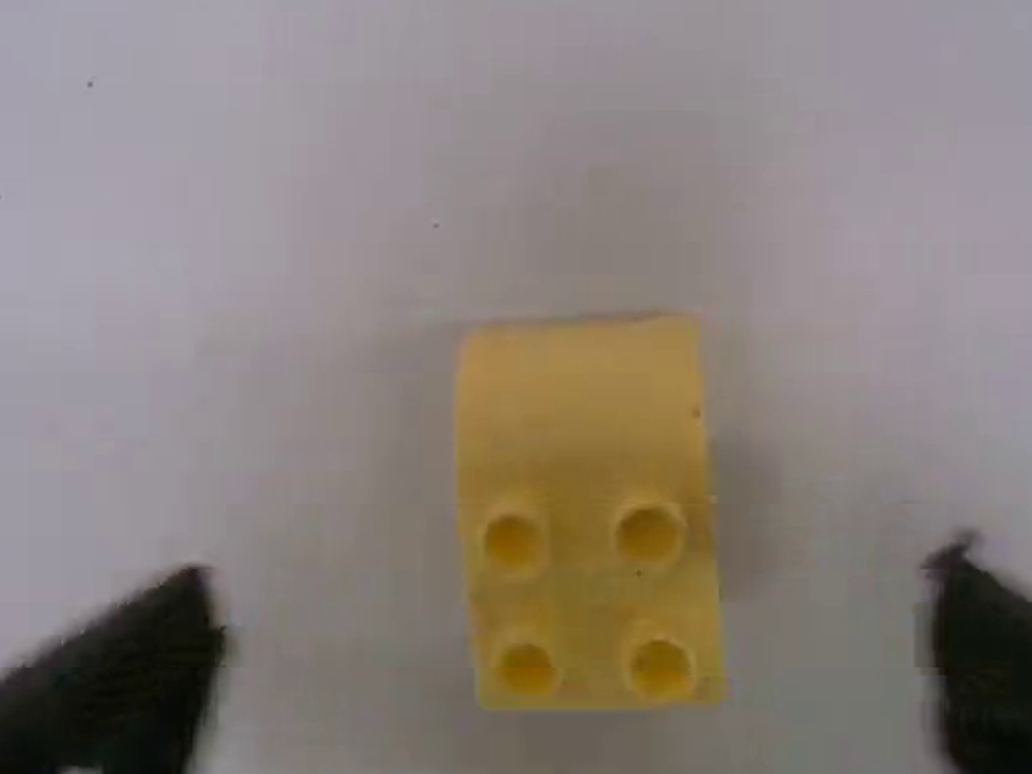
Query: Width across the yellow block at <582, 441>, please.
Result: 3.0cm
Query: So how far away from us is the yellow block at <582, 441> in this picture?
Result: 9.4cm
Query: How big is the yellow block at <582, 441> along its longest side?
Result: 4.7cm
